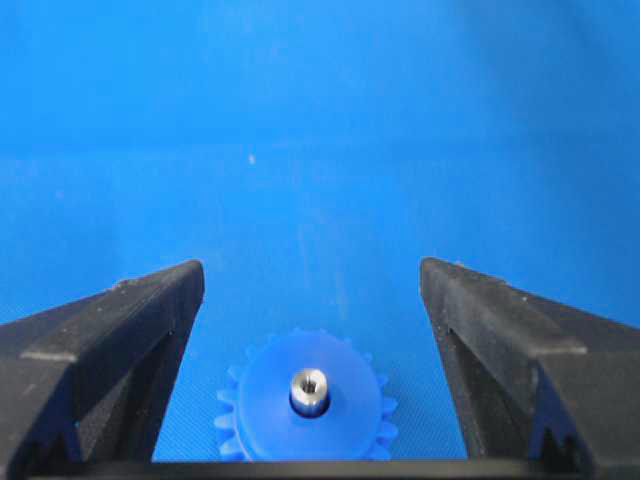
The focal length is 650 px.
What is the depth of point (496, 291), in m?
0.116
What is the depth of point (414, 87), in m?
0.361
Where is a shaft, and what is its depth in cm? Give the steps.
Position in the image: (309, 390)
Opposite edges: (309, 368), (309, 418)
Size in pixels = 418 - 368 = 50 px
True size: about 1.5 cm
Distance from the camera = focal length * true size / size in pixels = 650 * 1.5 / 50 = 19.5 cm
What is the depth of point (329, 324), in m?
0.276
